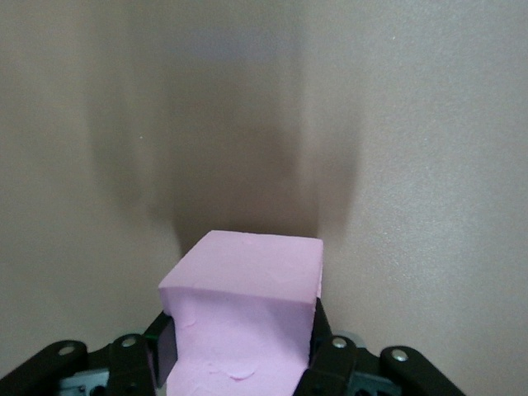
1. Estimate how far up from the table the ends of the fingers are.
The drop is 3.3 cm.
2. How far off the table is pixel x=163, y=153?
Its height is 0.0 cm.
